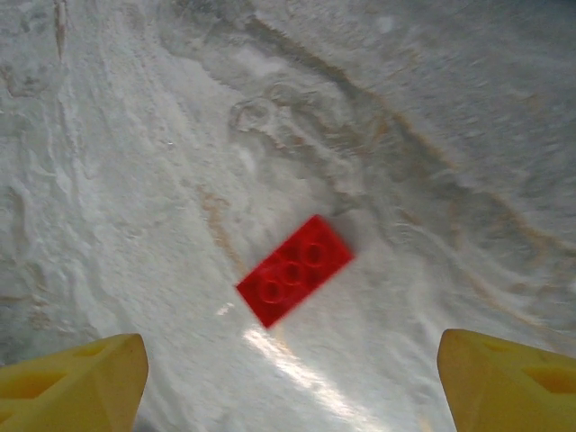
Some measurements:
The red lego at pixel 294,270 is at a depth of 0.193m.
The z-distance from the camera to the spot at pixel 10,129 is 0.302m.
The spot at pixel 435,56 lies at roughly 0.196m from the camera.
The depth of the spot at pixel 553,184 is 0.176m.
